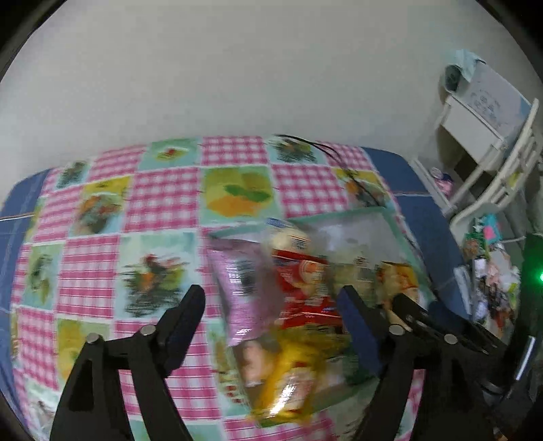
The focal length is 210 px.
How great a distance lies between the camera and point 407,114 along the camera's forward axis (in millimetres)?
418

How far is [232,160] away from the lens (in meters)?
0.360

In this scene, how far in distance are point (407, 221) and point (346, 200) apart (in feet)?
0.498

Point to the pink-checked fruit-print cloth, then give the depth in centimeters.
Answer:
(102, 264), 22.5 centimeters

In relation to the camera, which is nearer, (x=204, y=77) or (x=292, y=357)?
(x=292, y=357)

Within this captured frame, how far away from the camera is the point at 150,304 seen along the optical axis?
0.708ft

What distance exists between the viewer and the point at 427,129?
0.462m

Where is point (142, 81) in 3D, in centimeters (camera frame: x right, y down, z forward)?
(-23.8, -28.1, 25.5)

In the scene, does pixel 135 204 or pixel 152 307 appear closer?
pixel 152 307

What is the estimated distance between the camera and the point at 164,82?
0.274 metres

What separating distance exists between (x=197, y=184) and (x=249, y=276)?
0.671 ft

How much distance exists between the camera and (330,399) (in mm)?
183

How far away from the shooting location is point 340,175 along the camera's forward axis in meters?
0.388

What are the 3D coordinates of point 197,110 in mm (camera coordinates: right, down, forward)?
(-144, -240, 340)

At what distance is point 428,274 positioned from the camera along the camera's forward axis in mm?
302

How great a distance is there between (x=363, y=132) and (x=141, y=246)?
0.546 metres

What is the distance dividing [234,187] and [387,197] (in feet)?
1.013

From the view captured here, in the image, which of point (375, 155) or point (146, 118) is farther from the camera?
point (375, 155)
